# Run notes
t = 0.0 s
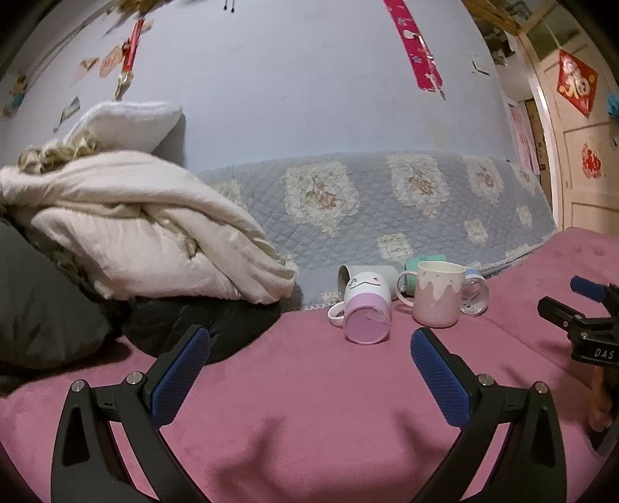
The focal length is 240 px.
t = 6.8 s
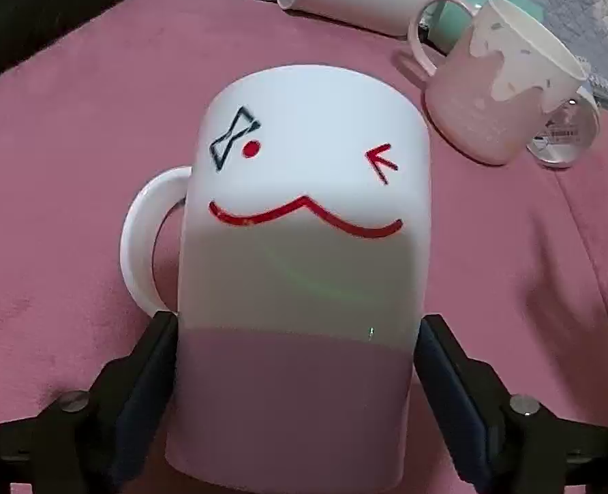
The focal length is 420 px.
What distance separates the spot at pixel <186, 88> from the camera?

21.2 centimetres.

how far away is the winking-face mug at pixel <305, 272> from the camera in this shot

9.0 centimetres.

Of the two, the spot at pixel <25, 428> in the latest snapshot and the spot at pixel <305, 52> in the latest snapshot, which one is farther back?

The spot at pixel <305, 52> in the latest snapshot.

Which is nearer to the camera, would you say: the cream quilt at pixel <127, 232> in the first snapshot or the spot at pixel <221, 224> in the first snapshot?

The cream quilt at pixel <127, 232> in the first snapshot.

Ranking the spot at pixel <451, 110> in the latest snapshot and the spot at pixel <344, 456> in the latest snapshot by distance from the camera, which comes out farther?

The spot at pixel <451, 110> in the latest snapshot.

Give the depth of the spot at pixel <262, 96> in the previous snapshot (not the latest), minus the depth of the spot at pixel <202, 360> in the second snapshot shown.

53.0 centimetres.

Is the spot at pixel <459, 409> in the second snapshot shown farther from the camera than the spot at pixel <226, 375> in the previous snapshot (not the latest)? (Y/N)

N.

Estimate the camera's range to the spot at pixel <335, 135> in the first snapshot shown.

65.8 centimetres.

